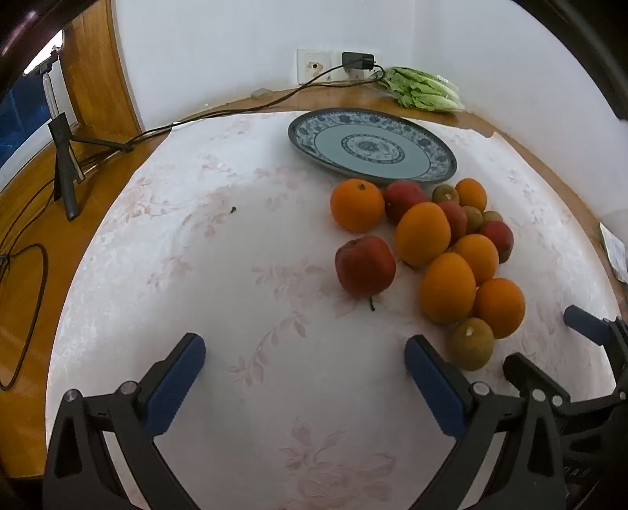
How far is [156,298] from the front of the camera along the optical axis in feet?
0.419

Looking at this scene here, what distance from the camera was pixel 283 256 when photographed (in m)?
0.146

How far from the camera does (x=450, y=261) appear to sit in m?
0.110

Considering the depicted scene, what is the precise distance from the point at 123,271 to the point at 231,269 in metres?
0.087

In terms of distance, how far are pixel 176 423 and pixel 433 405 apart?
11.6cm

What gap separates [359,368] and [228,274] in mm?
90

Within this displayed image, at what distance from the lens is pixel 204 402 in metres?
0.096

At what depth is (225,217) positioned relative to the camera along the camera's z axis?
6.55 inches

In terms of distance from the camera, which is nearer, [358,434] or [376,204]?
[358,434]

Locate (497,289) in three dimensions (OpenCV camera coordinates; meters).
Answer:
(0.103, 0.011, 0.099)

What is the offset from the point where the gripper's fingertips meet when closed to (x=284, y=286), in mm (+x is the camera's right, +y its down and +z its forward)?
(-11, -25, 4)

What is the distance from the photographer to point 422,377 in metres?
0.087

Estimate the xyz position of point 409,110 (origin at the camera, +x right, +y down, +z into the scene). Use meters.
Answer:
(0.194, -0.294, 0.349)

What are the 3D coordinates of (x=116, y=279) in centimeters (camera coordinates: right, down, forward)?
(-13.4, 0.8, 13.4)

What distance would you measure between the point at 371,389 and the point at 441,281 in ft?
0.206

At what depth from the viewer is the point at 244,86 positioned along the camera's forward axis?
0.358 metres

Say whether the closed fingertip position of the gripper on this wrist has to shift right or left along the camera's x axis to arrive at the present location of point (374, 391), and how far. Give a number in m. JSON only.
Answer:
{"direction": "right", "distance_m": 0.033}

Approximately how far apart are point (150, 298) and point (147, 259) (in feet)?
0.110

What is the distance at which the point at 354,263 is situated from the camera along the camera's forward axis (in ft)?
0.371

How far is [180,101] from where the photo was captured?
1.015 ft

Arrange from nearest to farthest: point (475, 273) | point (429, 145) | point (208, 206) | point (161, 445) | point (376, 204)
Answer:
point (161, 445)
point (475, 273)
point (376, 204)
point (208, 206)
point (429, 145)

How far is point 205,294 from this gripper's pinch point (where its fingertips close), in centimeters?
6.1

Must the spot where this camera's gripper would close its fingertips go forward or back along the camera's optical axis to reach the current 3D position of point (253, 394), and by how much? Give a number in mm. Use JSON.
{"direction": "back", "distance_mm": 30}

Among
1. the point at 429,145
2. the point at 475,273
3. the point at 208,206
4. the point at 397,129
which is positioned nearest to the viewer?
the point at 475,273

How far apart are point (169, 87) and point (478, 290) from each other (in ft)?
1.602

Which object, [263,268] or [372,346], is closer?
[372,346]
